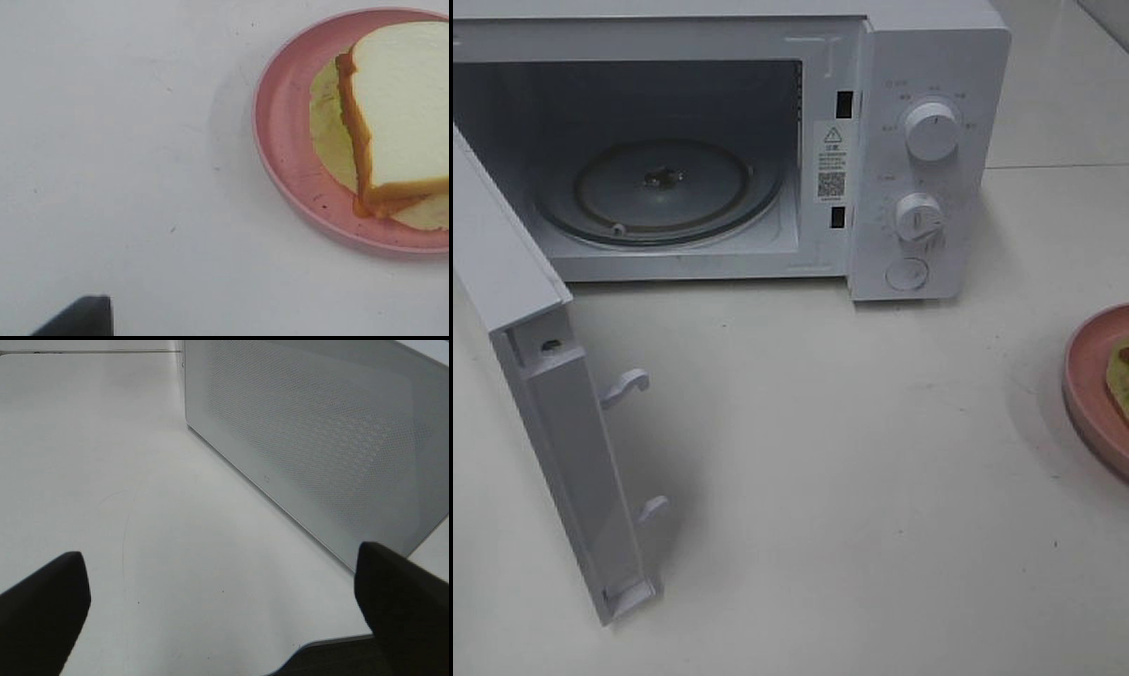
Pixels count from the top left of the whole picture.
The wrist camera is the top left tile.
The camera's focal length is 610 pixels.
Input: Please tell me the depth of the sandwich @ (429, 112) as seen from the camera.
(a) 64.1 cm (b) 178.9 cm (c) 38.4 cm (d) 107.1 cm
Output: (c)
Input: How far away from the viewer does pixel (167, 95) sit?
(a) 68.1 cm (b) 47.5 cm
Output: (b)
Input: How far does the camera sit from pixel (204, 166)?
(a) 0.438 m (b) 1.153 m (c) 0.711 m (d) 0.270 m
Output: (a)
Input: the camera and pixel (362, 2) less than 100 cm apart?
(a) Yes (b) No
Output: (a)
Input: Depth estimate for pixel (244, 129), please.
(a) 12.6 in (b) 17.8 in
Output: (b)
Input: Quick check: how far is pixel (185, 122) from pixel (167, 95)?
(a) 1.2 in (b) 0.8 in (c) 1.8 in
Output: (a)
